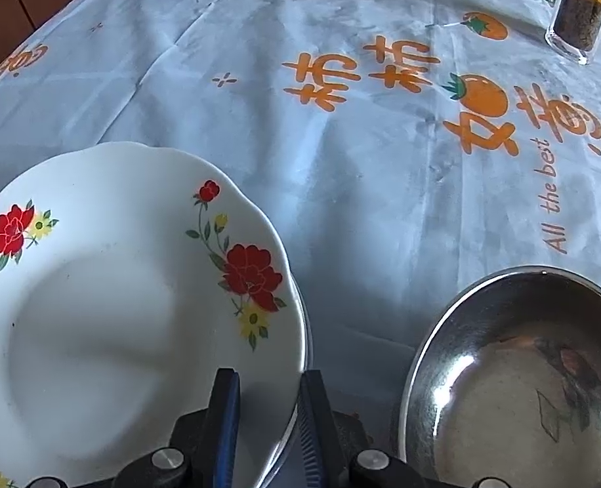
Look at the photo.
the spot at (455, 262) or the spot at (470, 319) in front = the spot at (470, 319)
the spot at (586, 216) or the spot at (271, 237) in front = the spot at (271, 237)
the spot at (370, 65) or the spot at (437, 485) in front = the spot at (437, 485)
